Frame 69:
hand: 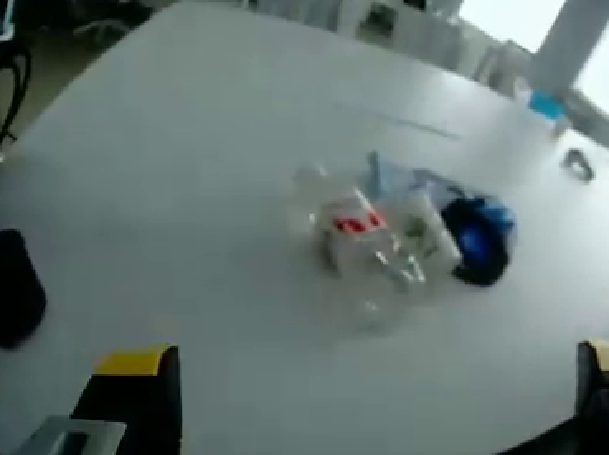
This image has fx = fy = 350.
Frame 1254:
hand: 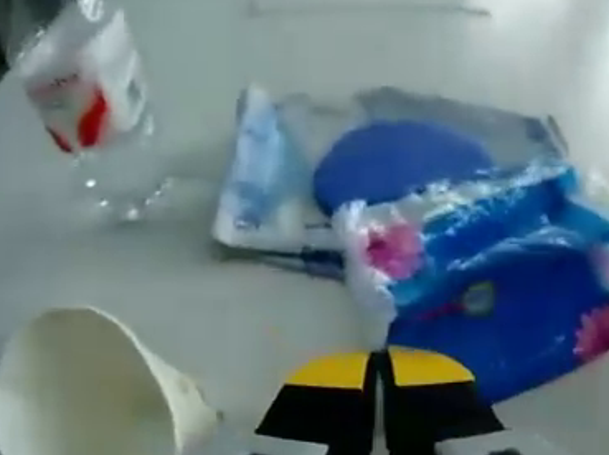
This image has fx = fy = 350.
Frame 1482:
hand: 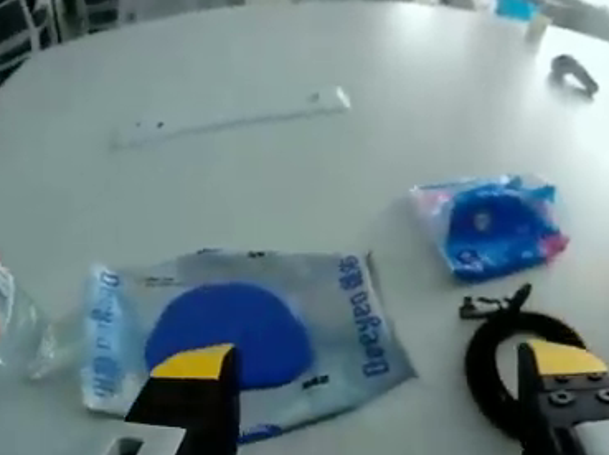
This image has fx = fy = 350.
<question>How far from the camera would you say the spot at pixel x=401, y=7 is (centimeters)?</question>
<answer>Around 81.6 cm.</answer>
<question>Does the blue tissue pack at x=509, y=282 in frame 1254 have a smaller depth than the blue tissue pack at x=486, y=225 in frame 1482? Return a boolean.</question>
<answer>True</answer>
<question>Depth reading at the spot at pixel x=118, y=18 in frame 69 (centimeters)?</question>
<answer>Around 216.5 cm.</answer>
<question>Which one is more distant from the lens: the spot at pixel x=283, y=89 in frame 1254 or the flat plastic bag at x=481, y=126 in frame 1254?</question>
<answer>The spot at pixel x=283, y=89 in frame 1254.</answer>
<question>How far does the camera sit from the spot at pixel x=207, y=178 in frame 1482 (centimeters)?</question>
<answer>Around 33.0 cm.</answer>
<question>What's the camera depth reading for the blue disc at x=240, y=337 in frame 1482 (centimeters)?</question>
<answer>Around 21.6 cm.</answer>
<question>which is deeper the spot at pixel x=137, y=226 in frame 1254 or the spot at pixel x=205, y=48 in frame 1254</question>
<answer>The spot at pixel x=205, y=48 in frame 1254.</answer>
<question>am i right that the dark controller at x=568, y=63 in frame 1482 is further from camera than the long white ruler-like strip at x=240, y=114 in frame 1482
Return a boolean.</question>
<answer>True</answer>
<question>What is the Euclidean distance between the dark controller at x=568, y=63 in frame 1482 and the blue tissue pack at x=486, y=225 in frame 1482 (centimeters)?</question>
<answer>Around 61.8 cm.</answer>
